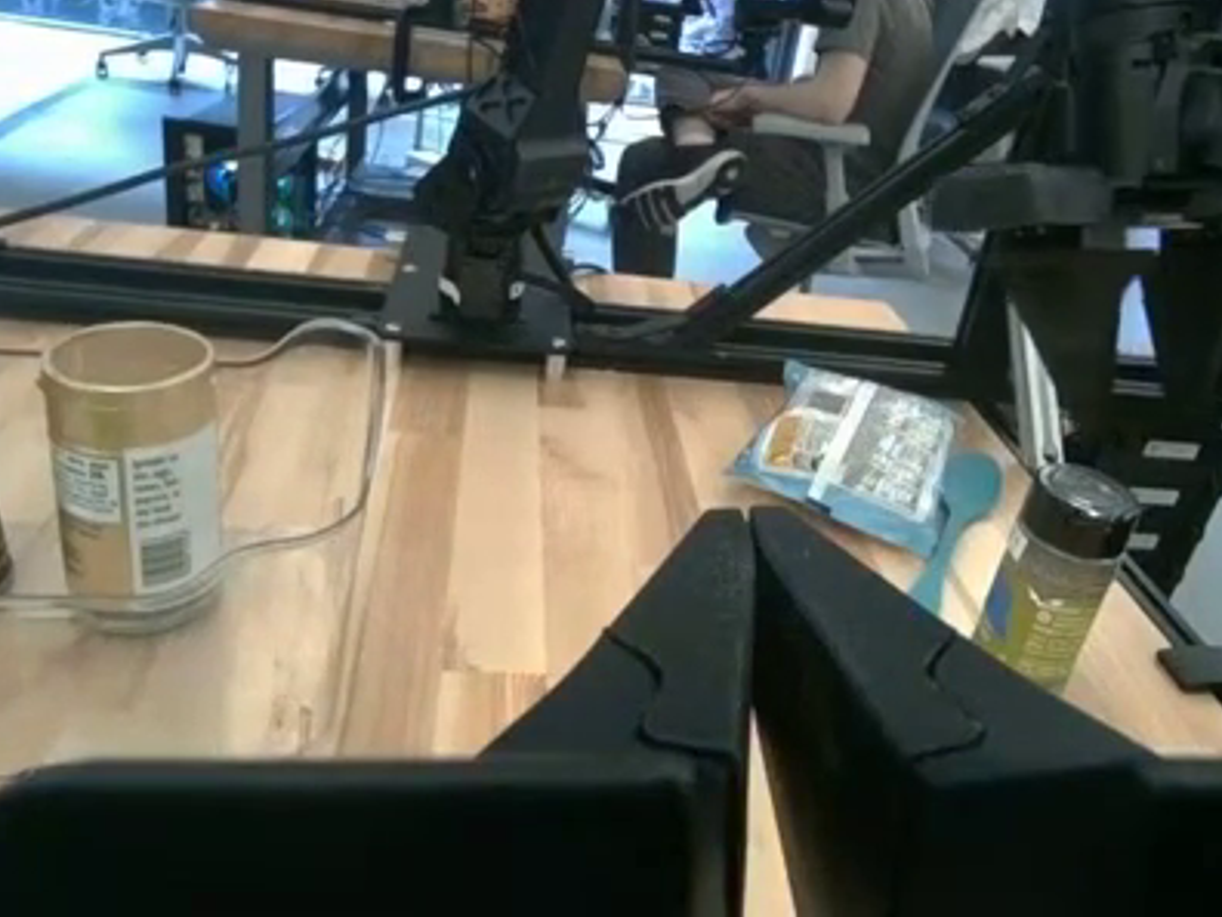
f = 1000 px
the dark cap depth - 0.41 metres
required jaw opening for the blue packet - 0.10 metres
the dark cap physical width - 0.04 metres
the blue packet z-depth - 0.56 metres
